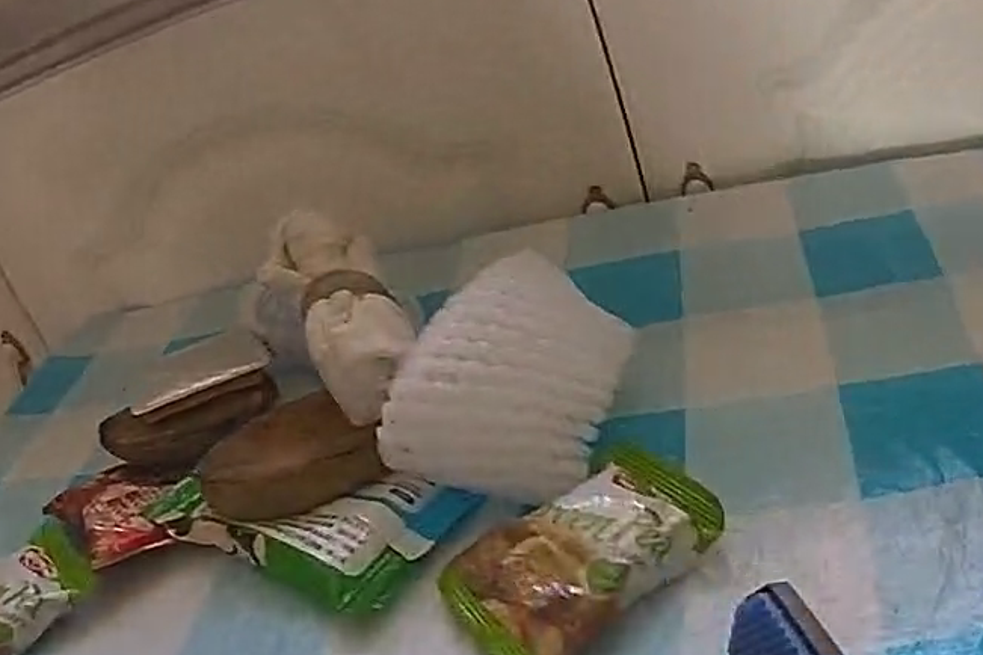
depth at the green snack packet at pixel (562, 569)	10.1 inches
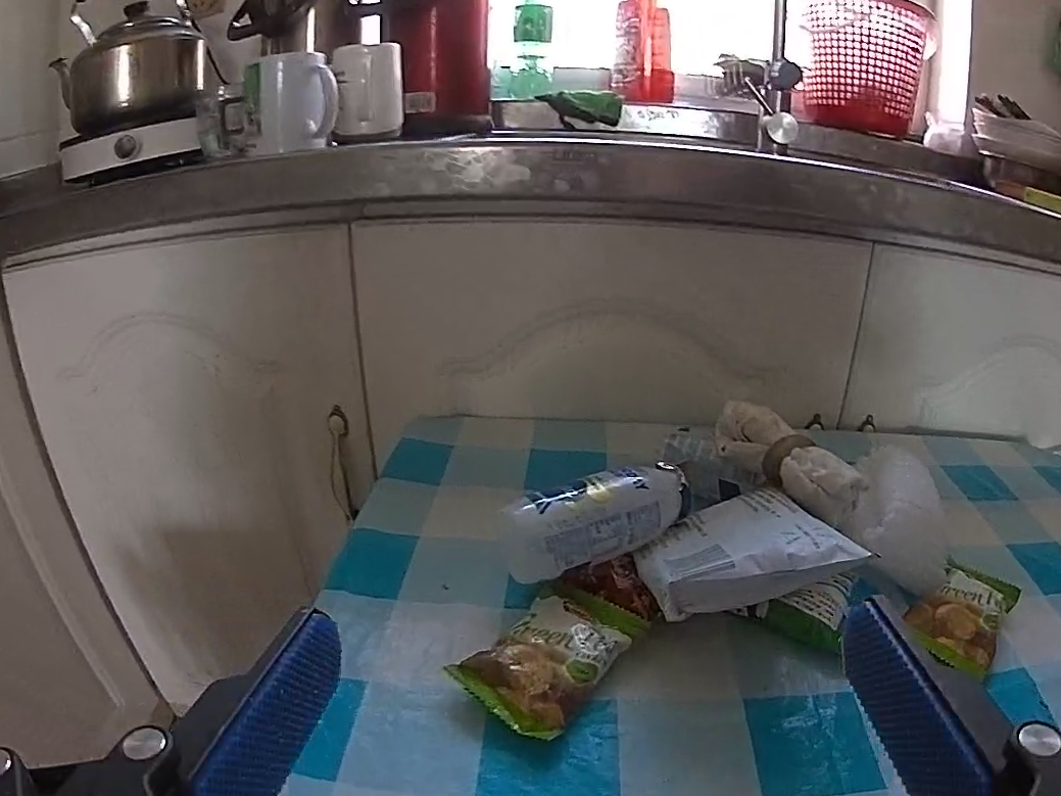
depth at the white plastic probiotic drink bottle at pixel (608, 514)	11.4 inches
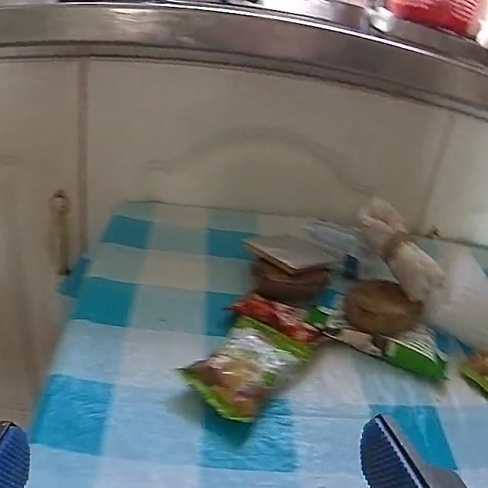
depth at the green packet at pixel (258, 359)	11.7 inches
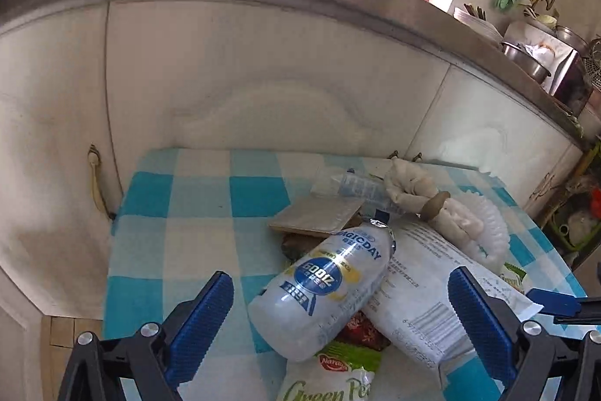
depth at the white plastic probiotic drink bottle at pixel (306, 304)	4.4 inches
